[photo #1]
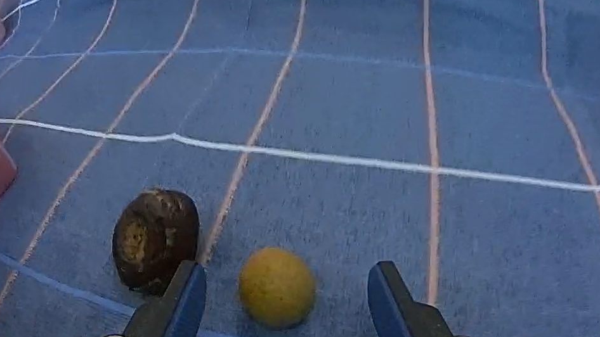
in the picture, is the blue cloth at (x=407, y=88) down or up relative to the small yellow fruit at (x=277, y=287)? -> Up.
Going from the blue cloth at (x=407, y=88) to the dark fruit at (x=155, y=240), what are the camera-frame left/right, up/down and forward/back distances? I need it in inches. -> 4.6 in to the left, then 2.8 in down, then 3.4 in back.
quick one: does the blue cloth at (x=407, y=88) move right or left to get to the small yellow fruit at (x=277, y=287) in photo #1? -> Left.
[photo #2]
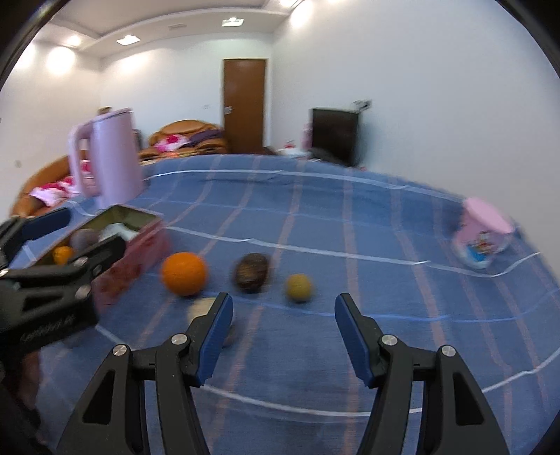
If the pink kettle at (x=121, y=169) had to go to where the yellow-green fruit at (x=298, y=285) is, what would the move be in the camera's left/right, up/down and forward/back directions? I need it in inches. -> 14.4 in to the right, then 7.7 in down, then 6.3 in back.
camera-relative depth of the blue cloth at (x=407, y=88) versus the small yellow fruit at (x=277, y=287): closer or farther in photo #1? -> Farther.
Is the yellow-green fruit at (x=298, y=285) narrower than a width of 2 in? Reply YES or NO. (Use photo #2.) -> YES.
